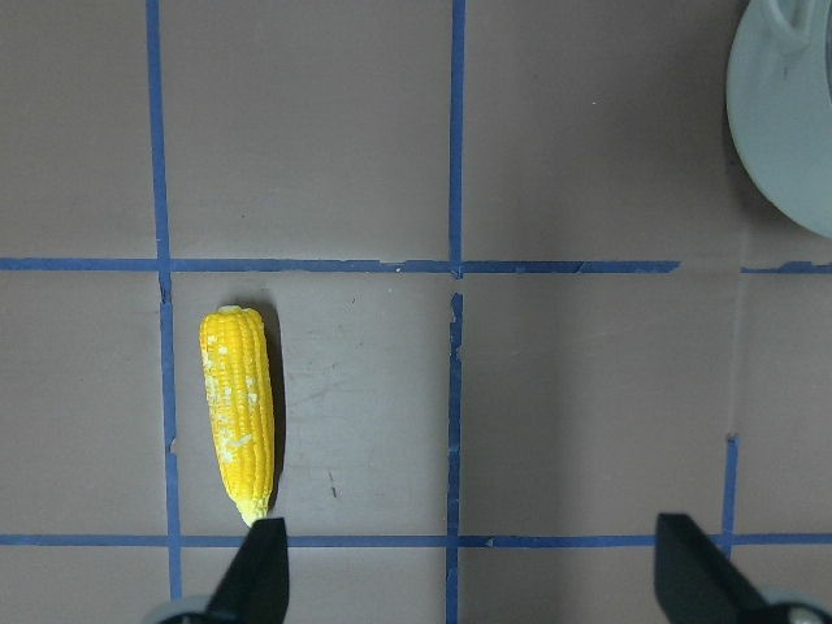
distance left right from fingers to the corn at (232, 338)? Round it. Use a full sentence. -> The arm's lateral step to align the jaws with the corn at (232, 338) is 16 cm to the left.
